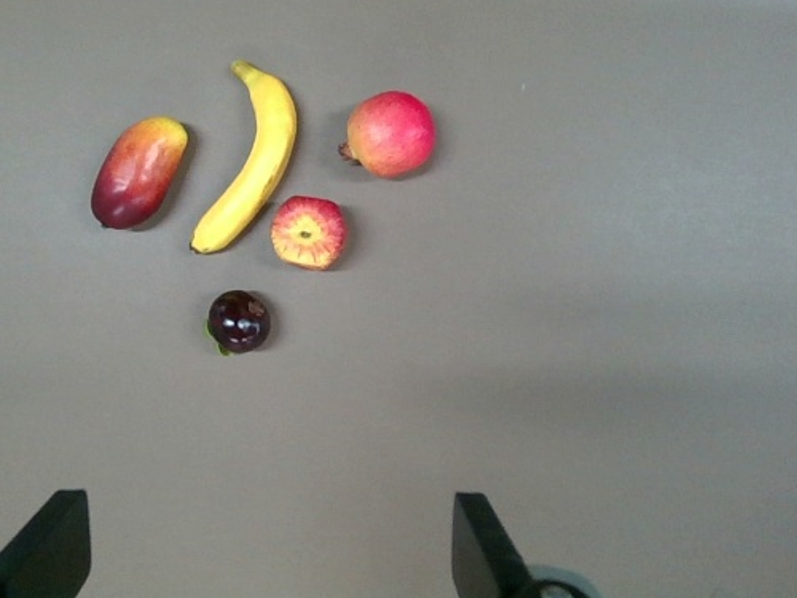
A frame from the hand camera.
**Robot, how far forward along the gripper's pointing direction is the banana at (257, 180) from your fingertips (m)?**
~0.428 m

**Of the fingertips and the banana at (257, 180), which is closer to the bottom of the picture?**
the fingertips

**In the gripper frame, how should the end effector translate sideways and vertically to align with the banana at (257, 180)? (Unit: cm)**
3.9 cm left / 12.8 cm up

